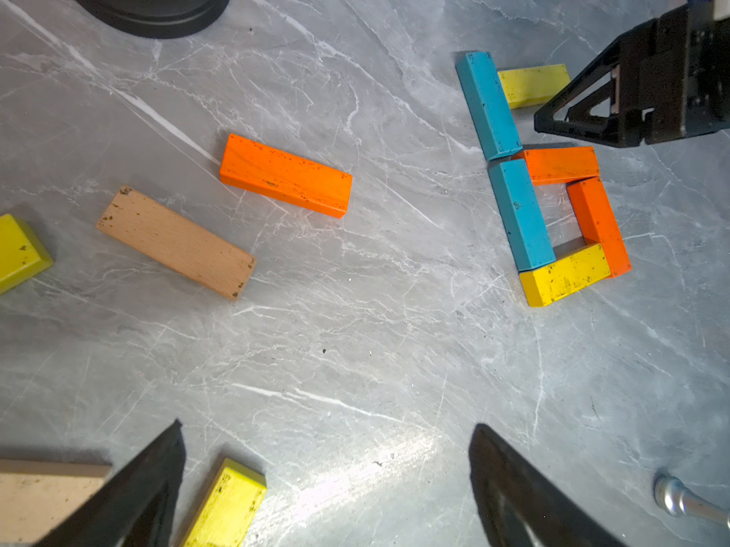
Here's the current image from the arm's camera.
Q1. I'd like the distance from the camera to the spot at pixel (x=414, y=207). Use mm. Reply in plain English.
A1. From the lens, the spot at pixel (x=414, y=207) is about 254 millimeters away.

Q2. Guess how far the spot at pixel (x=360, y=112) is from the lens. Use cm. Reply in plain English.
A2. The range from the camera to the spot at pixel (x=360, y=112) is 24.7 centimeters.

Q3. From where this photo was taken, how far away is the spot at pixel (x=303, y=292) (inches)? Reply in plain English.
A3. The spot at pixel (x=303, y=292) has a depth from the camera of 8.3 inches.

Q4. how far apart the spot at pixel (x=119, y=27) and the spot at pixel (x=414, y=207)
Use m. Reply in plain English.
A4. The distance from the spot at pixel (x=119, y=27) to the spot at pixel (x=414, y=207) is 0.237 meters.

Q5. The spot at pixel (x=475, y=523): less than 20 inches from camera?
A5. Yep

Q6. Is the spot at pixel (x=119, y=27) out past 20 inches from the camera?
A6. Nope

